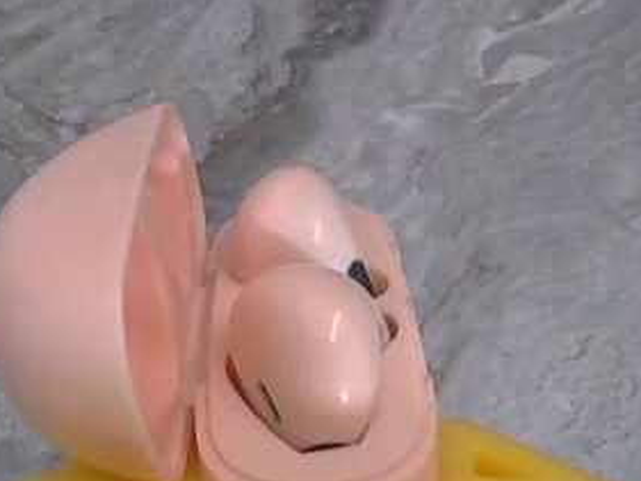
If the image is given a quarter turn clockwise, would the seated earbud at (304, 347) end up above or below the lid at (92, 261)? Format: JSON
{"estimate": "below"}

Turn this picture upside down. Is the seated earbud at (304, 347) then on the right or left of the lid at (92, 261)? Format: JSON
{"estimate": "left"}

